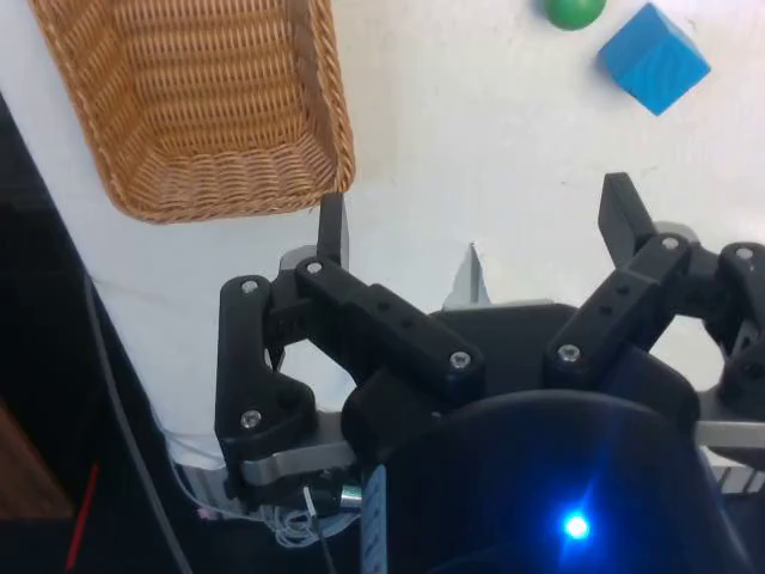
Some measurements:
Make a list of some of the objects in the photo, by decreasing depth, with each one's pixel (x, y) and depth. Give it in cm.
- brown wicker basket: [188, 110], 57.1 cm
- blue block: [654, 61], 51.6 cm

